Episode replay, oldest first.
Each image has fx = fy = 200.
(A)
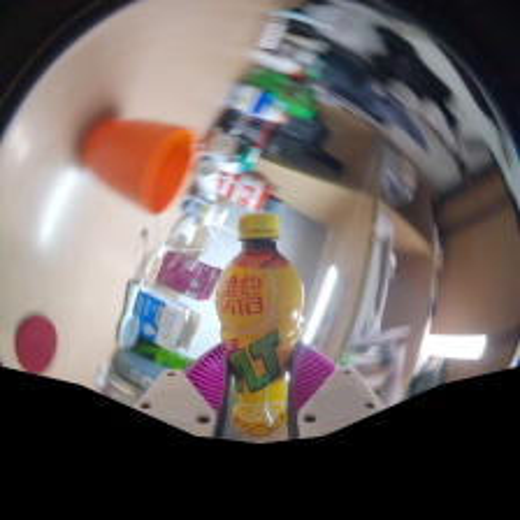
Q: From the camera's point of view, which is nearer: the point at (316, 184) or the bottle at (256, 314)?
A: Pretty sure it's the bottle at (256, 314).
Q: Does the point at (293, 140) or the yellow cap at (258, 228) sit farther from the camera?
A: That's the point at (293, 140).
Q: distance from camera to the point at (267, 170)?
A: That's 57.1 cm.
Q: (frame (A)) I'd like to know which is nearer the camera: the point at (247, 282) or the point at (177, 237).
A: The point at (247, 282), by the look of it.
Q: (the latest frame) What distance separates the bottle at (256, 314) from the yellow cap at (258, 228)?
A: 4.8 cm or so.
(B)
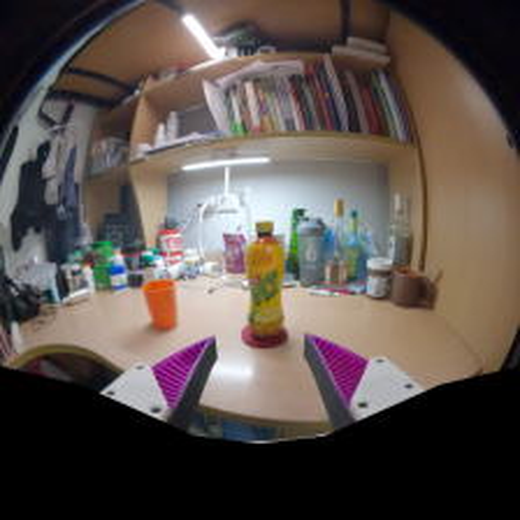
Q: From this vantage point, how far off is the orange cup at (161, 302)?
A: The camera is 36.7 cm from the orange cup at (161, 302).
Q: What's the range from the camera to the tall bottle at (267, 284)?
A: Maybe 33.2 cm.
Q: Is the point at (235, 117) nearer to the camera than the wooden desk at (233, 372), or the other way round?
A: The wooden desk at (233, 372) is nearer the lens.
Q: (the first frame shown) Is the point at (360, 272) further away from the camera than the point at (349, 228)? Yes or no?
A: no
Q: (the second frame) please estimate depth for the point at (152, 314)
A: Roughly 37.6 cm.
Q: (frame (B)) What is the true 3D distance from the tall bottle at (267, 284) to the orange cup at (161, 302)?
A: I'd say 22.0 cm.
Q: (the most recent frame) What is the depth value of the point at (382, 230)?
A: I'd estimate 80.8 cm.
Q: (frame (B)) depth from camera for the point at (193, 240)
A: 98.4 cm.
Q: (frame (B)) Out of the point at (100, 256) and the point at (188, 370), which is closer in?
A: The point at (188, 370), by the look of it.
